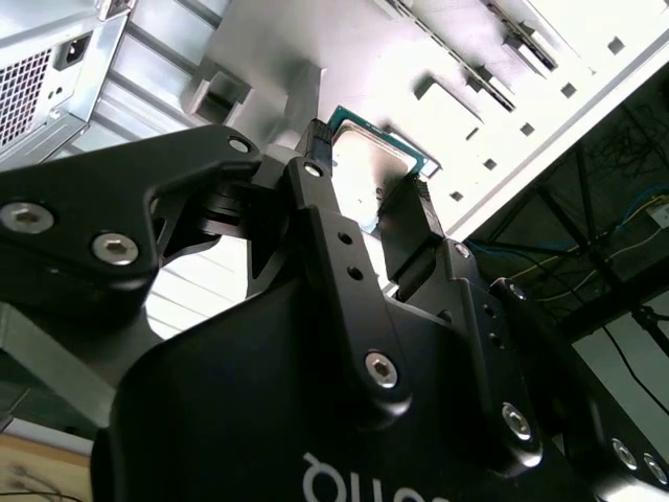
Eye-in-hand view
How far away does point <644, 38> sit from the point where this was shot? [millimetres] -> Roughly 300mm.
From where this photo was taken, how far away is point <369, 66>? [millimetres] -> Point <369, 66> sits about 303mm away.
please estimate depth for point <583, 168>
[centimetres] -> It's about 107.3cm away.
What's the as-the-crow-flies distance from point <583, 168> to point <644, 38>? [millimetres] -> Around 886mm.
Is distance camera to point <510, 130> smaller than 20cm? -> no
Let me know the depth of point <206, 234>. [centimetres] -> 10.9cm.
